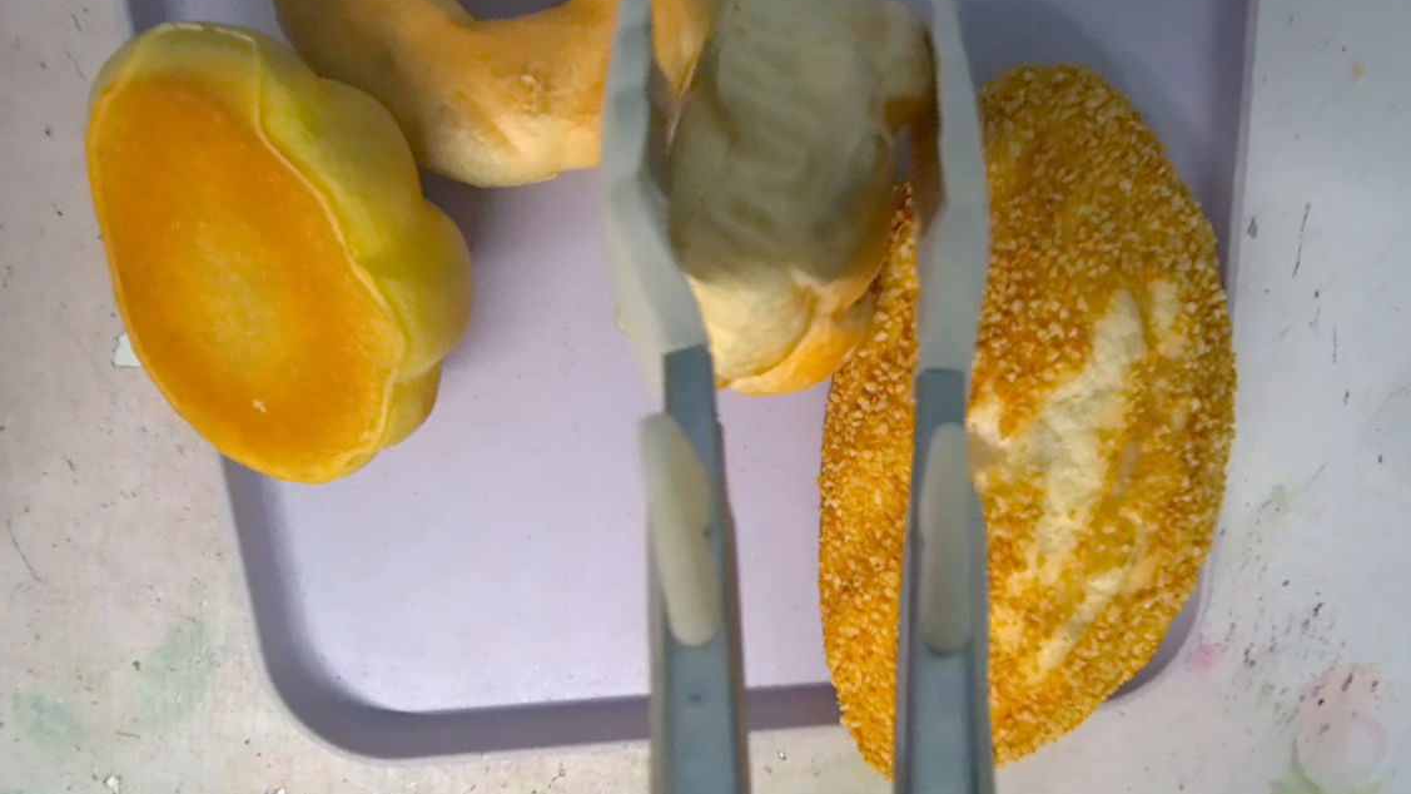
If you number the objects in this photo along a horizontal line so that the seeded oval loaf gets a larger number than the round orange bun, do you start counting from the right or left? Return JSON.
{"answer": "left"}
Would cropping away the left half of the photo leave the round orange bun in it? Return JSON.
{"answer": "no"}
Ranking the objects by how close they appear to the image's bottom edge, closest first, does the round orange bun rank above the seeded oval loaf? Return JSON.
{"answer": "no"}
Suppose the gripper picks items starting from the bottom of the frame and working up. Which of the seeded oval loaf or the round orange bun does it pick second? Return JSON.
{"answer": "the round orange bun"}
